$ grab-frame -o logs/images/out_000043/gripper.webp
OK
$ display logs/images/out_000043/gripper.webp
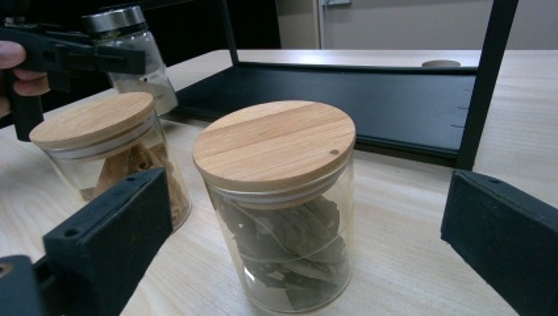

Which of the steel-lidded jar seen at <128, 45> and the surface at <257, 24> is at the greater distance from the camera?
The surface at <257, 24>, it's more distant.
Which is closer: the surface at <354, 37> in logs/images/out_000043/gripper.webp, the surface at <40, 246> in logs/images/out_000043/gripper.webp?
That would be the surface at <40, 246> in logs/images/out_000043/gripper.webp.
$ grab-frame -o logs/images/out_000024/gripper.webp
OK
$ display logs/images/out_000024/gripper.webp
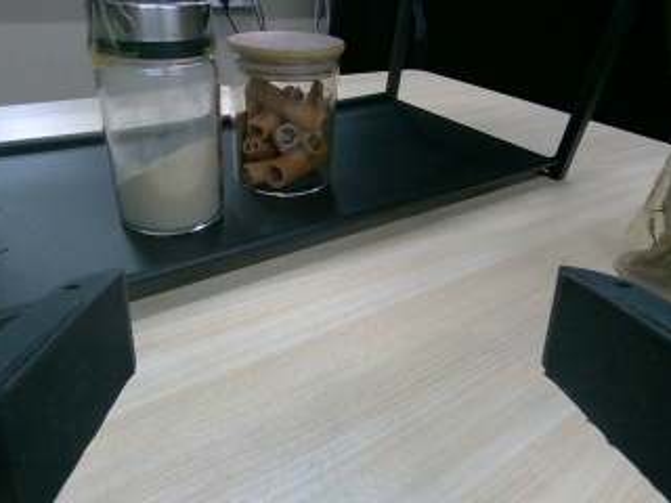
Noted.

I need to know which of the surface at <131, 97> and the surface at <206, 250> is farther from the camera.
Looks like the surface at <206, 250>.
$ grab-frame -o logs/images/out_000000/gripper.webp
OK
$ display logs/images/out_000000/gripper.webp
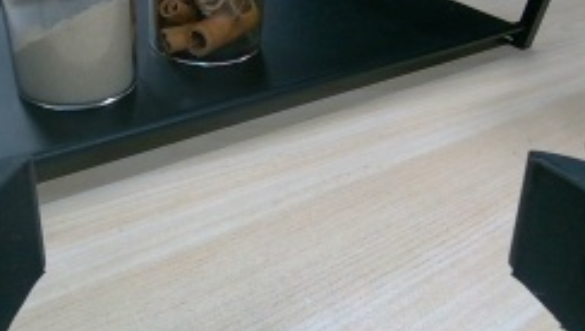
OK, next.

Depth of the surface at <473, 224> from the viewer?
It's 0.225 metres away.
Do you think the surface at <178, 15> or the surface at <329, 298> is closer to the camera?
the surface at <329, 298>
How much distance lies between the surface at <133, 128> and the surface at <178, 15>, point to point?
That's roughly 0.093 metres.
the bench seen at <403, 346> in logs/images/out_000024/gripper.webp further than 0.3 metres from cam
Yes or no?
No.
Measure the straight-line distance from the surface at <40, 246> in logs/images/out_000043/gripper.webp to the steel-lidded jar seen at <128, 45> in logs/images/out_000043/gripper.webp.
About 0.213 metres apart.
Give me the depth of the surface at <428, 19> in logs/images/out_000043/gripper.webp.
It's roughly 1.496 metres from the lens.
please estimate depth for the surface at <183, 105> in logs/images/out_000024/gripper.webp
That's 0.217 metres.
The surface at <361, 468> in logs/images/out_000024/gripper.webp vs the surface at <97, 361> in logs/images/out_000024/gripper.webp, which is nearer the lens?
Closer: the surface at <97, 361> in logs/images/out_000024/gripper.webp
